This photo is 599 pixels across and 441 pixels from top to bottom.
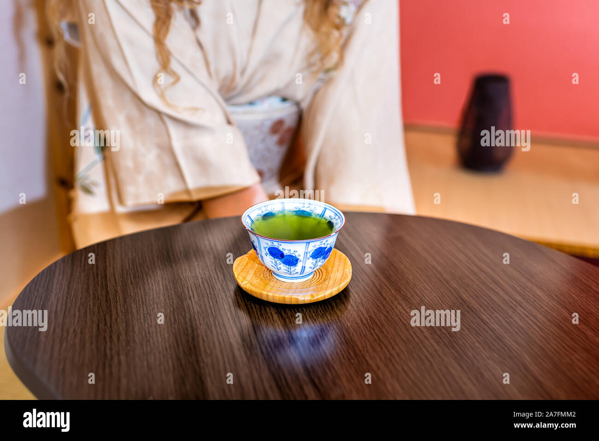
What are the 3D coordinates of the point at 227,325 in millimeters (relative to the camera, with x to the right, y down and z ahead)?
(-78, 113, 512)

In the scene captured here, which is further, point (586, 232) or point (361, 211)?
point (586, 232)

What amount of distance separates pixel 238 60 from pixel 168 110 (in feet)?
0.72

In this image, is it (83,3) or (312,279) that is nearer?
(312,279)

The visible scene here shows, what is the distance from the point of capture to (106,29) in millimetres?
955

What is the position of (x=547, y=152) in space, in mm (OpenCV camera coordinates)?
(819, -225, 1569)

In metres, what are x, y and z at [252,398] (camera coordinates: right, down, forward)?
(-0.04, 0.16, 0.41)

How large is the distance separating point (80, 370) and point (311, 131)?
88 centimetres

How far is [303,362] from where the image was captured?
1.50 ft

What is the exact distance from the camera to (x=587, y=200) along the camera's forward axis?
152 centimetres

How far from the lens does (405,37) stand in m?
1.50

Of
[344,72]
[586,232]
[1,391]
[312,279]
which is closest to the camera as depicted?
[312,279]

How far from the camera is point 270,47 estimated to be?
3.65 feet

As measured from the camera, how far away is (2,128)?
1.22 m

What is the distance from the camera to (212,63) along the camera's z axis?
3.51ft

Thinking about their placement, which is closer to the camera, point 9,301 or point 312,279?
point 312,279

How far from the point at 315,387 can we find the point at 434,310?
7.7 inches

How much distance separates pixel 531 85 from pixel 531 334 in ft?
3.94

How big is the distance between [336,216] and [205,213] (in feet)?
1.91

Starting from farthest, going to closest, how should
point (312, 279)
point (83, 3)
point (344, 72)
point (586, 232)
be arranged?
point (586, 232) > point (344, 72) > point (83, 3) > point (312, 279)

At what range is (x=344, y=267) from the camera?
0.61 metres

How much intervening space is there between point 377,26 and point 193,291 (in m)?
0.92

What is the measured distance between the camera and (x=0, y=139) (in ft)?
3.98
